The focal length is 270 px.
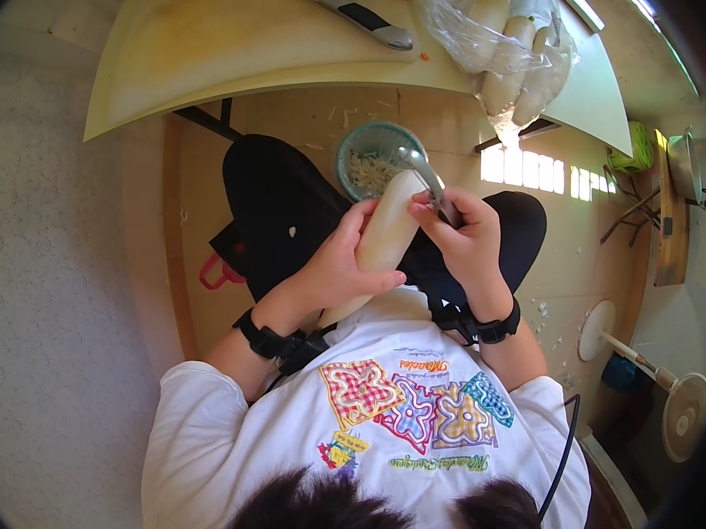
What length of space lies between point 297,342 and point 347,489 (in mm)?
196

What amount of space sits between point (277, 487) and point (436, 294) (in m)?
0.337

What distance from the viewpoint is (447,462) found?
17.3cm

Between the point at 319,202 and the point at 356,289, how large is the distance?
0.256 metres

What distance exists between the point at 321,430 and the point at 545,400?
0.903 feet

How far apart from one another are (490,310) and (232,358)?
305 mm

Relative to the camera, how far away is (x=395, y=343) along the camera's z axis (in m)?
0.299

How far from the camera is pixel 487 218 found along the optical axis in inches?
9.30

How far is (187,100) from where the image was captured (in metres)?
0.251

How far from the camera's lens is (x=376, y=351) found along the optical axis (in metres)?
0.285

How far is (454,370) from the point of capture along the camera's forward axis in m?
0.256

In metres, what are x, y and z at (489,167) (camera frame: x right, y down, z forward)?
(0.578, -0.402, 0.977)

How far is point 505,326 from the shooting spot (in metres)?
0.277

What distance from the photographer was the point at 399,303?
1.154 feet

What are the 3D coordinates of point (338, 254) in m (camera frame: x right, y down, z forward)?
(-0.015, -0.010, 0.271)

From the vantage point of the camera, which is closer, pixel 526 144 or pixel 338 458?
pixel 338 458

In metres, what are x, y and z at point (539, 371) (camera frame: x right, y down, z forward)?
(0.265, 0.147, 0.290)

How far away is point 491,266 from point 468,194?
0.076 m

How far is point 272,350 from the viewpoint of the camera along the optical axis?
29.8 cm
